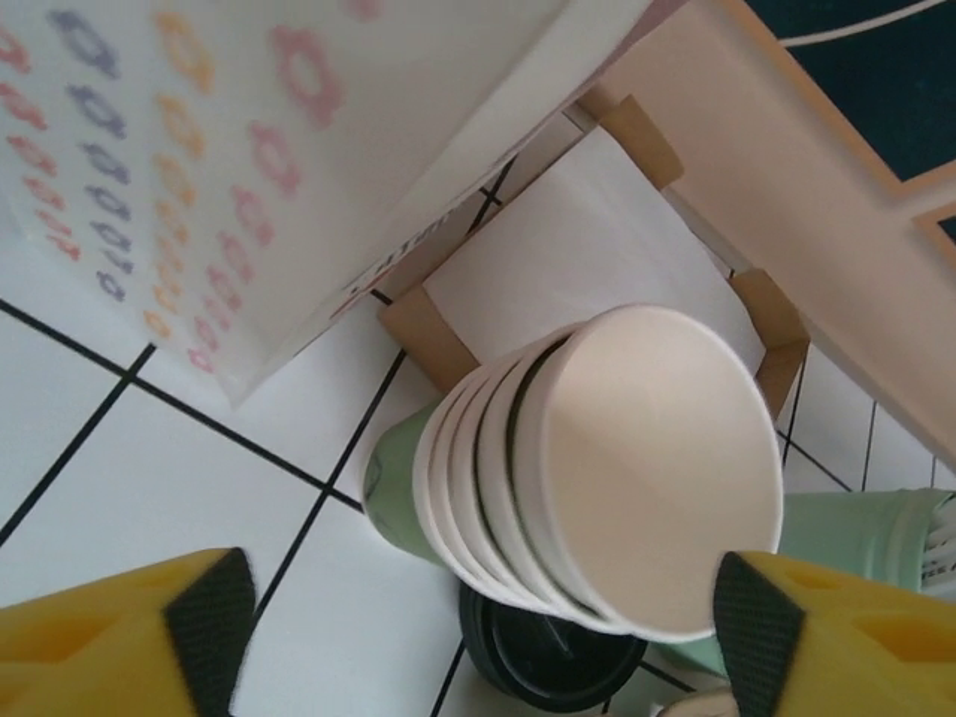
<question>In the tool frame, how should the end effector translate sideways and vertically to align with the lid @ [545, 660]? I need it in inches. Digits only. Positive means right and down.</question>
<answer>(1.2, 7.1)</answer>
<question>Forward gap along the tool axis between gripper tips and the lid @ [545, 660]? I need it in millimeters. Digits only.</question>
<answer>119</answer>
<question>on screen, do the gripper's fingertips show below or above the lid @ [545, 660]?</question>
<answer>above</answer>
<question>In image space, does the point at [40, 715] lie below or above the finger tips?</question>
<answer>below</answer>
